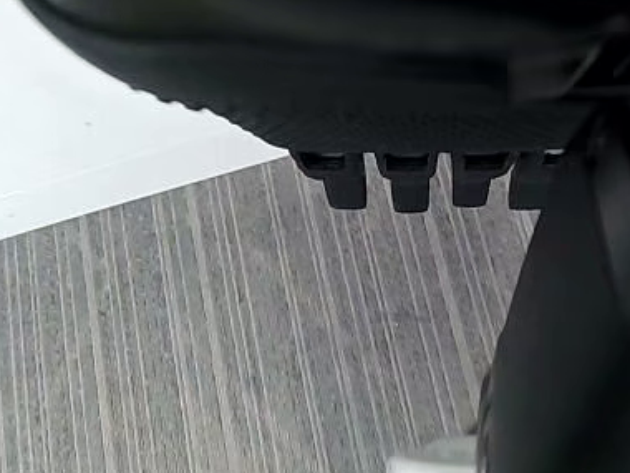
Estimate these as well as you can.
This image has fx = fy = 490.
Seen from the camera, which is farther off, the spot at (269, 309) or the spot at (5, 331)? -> spot at (5, 331)
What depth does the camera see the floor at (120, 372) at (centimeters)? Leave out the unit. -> 69.9
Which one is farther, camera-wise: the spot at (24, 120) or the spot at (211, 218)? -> spot at (211, 218)
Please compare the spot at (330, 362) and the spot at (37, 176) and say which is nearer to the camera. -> spot at (330, 362)
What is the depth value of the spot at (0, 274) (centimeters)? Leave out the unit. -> 80.4
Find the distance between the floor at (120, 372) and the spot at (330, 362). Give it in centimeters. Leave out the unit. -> 28.2
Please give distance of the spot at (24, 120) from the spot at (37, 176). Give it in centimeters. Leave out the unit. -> 12.3
